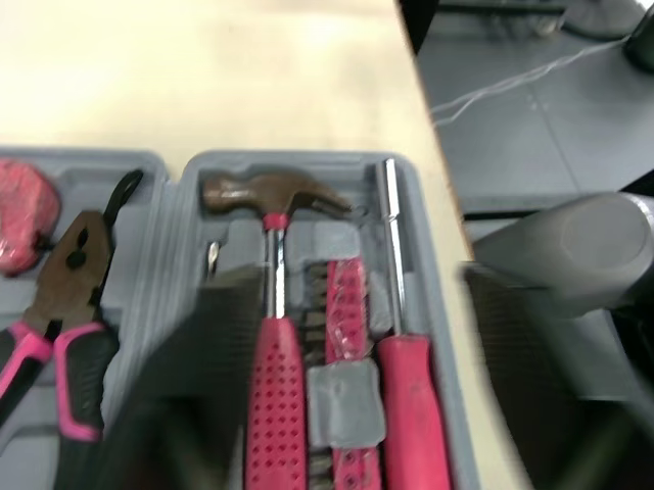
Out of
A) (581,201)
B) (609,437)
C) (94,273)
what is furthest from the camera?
(581,201)

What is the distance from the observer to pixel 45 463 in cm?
14.3

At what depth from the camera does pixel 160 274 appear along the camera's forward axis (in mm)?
175

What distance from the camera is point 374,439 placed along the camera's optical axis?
154 millimetres

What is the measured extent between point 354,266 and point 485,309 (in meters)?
0.100

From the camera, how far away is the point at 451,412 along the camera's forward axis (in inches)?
6.38

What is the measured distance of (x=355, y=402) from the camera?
0.521 feet

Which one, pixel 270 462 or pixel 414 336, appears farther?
pixel 414 336

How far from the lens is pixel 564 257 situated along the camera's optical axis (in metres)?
0.320

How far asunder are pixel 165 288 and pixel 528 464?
5.81 inches

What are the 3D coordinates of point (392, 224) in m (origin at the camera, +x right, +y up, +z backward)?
(0.032, 0.010, -0.203)

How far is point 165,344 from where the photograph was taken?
8.2 cm

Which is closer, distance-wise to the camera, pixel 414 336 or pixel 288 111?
pixel 414 336

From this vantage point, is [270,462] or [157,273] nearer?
[270,462]

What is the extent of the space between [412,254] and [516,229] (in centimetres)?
21.3

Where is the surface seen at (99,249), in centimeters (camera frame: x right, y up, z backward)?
(-10.2, -0.2, -17.8)

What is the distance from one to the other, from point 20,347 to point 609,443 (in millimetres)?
186

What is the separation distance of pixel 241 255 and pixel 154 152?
9.2 centimetres

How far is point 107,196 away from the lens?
199mm

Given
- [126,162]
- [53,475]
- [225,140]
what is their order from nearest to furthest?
[53,475]
[126,162]
[225,140]

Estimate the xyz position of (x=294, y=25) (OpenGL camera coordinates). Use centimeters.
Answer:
(-2.6, 16.7, -30.3)

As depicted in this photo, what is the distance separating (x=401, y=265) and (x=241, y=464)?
0.353ft

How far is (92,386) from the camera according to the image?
152 millimetres
